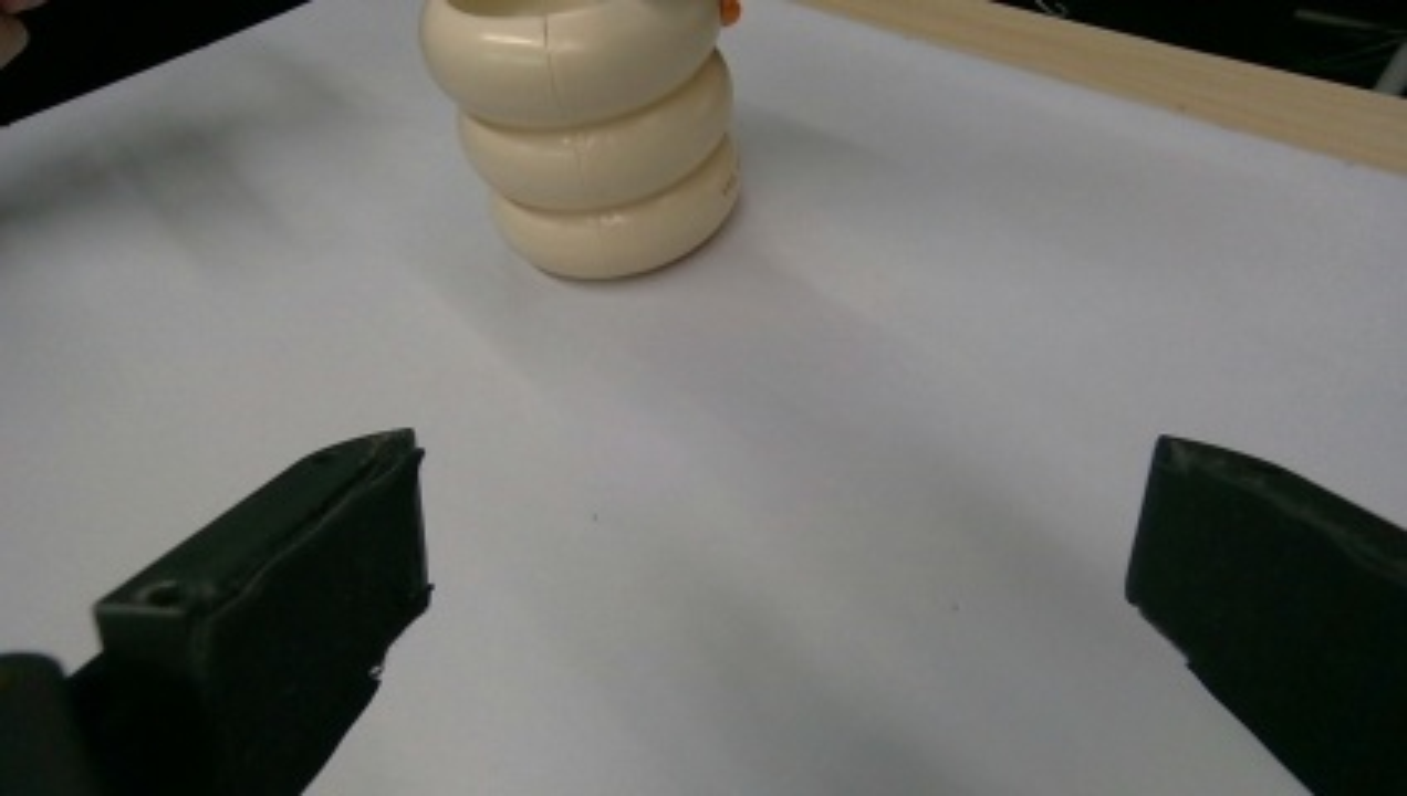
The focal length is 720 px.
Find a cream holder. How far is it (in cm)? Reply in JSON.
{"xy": [589, 84], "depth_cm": 21.8}
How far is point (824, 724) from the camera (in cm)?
17.1
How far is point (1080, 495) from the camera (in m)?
0.198
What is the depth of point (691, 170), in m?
0.258
